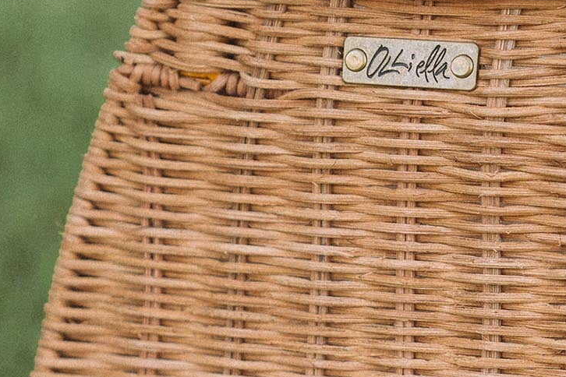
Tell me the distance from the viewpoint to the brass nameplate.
31.7 inches.
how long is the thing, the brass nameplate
2.0 inches.
